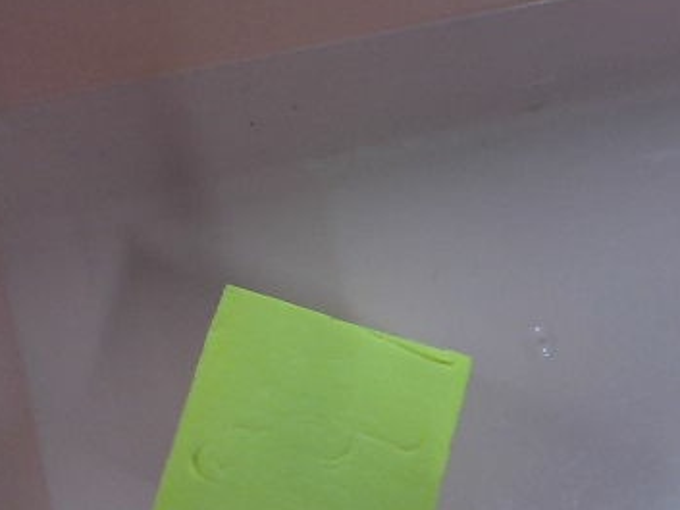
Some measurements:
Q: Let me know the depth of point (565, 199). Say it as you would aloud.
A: twenty-nine centimetres
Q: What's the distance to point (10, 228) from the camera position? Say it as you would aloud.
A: twenty-eight centimetres
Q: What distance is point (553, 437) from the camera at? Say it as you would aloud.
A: twenty-seven centimetres
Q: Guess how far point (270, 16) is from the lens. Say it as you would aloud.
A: twenty-seven centimetres
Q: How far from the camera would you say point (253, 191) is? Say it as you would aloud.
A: twenty-eight centimetres
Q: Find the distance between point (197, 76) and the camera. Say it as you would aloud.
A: twenty-nine centimetres
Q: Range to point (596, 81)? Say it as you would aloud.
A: twenty-nine centimetres
